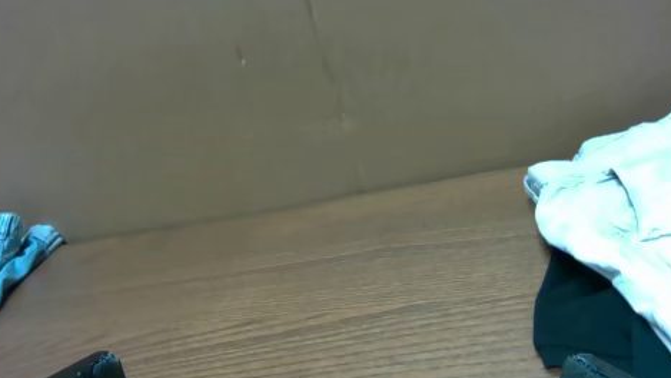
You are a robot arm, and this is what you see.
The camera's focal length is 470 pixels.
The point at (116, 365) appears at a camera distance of 9.3 cm.
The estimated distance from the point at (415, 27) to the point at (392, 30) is 2.6 cm.
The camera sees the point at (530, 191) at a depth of 48.7 cm.
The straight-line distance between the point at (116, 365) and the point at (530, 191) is 46.7 cm.
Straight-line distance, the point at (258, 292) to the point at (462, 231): 22.8 cm.
